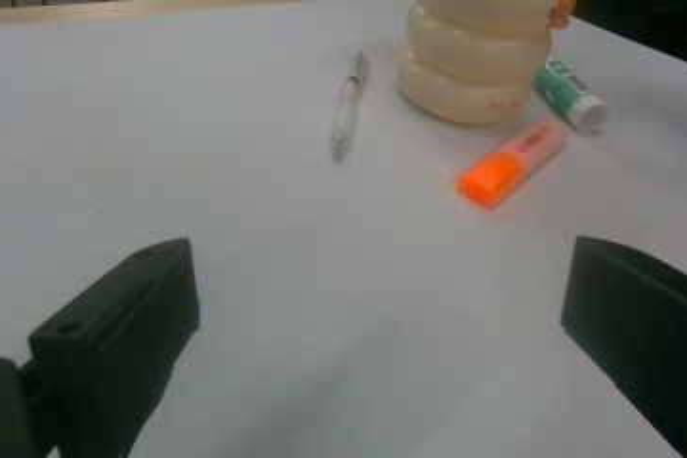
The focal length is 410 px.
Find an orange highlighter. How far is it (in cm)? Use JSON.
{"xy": [489, 180], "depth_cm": 23.6}
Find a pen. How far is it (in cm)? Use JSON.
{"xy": [355, 81], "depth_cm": 32.4}
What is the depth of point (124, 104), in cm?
26.1
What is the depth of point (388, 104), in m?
0.308
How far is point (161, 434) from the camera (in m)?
0.133
